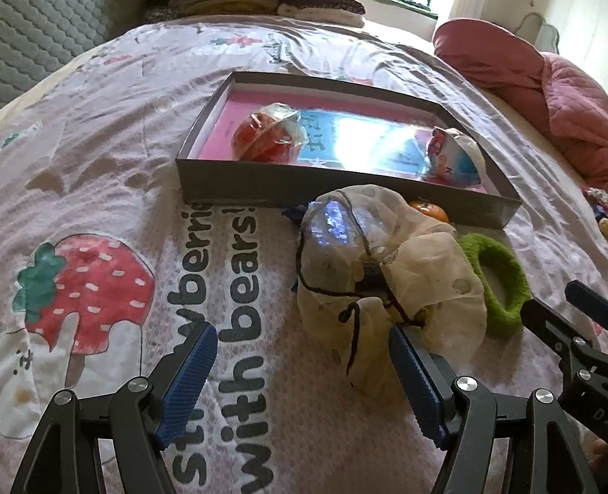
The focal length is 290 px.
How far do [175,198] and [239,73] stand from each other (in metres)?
0.228

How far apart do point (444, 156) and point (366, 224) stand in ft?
0.508

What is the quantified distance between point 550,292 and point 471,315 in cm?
17.4

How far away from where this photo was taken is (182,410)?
74 mm

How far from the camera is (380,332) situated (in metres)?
0.116

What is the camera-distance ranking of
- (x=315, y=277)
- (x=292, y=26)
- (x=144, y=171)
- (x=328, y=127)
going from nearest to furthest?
1. (x=315, y=277)
2. (x=144, y=171)
3. (x=328, y=127)
4. (x=292, y=26)

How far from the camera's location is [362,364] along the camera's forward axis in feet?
0.395

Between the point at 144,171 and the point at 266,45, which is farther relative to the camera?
the point at 266,45

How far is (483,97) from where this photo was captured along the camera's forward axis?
1.614ft

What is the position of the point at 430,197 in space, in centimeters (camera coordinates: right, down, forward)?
(9.8, -3.9, 20.5)

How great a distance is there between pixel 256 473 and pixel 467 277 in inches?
5.17

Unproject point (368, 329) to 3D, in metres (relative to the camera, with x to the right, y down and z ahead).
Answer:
(0.027, 0.035, 0.116)

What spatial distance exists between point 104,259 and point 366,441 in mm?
186

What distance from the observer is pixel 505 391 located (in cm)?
13.6

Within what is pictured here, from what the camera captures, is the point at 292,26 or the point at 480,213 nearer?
the point at 480,213

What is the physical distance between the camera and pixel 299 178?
193 millimetres

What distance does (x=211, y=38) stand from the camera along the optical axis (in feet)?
1.669

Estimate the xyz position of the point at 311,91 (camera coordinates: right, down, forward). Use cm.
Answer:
(1.0, -20.9, 34.7)

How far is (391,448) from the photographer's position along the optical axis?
11.2 centimetres

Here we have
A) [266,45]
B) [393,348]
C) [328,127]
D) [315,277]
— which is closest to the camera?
[393,348]

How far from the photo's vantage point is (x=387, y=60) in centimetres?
54.8

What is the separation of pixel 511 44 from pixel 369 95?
738 millimetres
